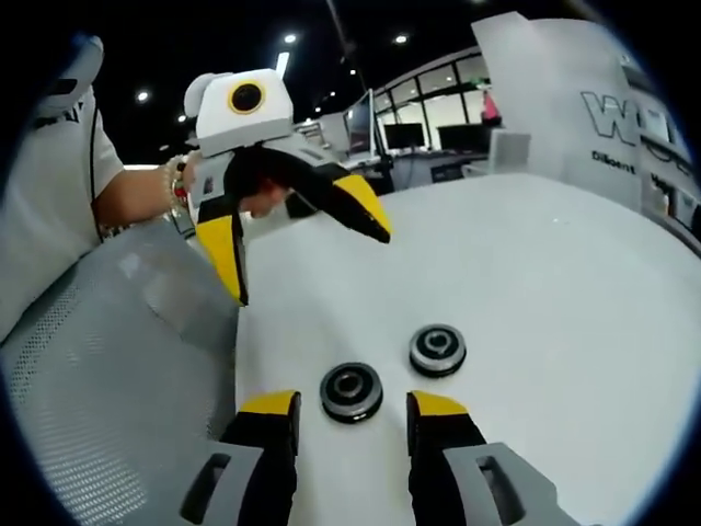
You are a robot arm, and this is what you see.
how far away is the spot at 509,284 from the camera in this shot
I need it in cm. around 21.5 cm
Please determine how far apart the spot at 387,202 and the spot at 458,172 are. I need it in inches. around 70.8 in
